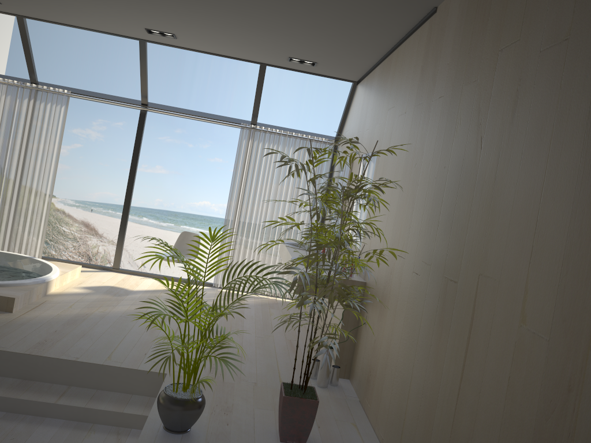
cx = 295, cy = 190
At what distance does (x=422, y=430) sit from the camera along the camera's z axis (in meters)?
2.46

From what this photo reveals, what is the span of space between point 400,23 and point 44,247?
1424 centimetres

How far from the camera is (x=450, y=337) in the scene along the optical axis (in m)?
2.34

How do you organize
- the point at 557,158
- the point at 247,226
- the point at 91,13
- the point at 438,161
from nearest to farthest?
the point at 557,158
the point at 438,161
the point at 91,13
the point at 247,226

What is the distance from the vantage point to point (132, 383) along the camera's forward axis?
11.4 feet

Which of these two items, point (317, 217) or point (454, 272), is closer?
point (454, 272)

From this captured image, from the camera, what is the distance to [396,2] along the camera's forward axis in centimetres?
344

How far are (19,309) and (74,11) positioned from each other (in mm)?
2878

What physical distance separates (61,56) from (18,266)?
1102 centimetres

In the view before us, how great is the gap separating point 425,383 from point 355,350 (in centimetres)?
145

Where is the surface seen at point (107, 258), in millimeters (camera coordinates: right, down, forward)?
(-5875, 2123, 15978)

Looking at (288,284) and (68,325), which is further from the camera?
(68,325)

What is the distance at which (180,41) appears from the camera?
552cm

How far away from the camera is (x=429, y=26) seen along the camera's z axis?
351cm

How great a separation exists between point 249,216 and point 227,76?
1109cm

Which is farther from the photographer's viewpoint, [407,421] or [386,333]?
[386,333]

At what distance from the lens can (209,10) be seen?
4311 millimetres

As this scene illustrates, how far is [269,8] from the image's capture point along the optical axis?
400 centimetres

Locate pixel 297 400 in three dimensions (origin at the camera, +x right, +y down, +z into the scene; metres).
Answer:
(0.01, 1.15, 2.79)

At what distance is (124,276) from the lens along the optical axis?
244 inches

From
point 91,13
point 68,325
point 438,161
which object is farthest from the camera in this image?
point 91,13

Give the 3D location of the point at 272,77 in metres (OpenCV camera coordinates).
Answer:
(-0.76, -3.71, 16.70)

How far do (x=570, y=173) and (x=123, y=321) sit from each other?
12.7ft
